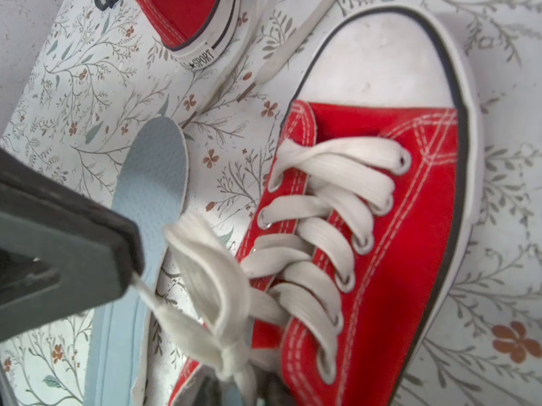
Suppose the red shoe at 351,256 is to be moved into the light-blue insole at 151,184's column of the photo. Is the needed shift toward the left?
yes
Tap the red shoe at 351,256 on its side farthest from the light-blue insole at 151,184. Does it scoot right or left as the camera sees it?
left
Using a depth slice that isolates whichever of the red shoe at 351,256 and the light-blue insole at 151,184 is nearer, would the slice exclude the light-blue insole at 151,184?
yes
